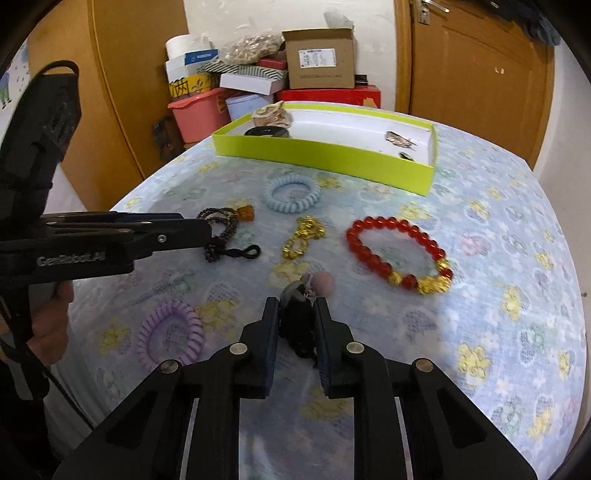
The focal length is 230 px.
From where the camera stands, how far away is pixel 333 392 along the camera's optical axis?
0.06 m

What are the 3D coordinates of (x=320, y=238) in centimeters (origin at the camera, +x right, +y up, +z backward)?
(1.9, 0.7, -16.5)

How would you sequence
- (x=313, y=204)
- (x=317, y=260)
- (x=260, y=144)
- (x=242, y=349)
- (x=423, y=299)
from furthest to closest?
1. (x=260, y=144)
2. (x=313, y=204)
3. (x=317, y=260)
4. (x=423, y=299)
5. (x=242, y=349)

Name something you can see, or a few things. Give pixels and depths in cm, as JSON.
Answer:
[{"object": "bear charm", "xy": [299, 325], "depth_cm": 10.9}]

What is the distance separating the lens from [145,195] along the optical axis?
0.25 m

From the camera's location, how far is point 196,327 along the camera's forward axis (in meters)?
0.12

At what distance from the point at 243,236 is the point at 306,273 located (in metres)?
0.06

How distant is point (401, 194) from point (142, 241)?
20.5 centimetres

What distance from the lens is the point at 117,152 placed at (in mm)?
569

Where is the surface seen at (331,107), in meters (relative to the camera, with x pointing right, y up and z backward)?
(0.058, 0.221, -0.305)

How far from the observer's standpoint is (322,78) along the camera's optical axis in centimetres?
66.0

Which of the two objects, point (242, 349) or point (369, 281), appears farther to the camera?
point (369, 281)

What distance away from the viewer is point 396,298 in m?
0.13

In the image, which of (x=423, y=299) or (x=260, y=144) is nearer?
(x=423, y=299)

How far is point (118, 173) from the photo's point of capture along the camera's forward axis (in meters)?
0.60

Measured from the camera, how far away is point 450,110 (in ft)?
2.21

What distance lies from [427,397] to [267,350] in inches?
2.28

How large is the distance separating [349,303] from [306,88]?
0.85m
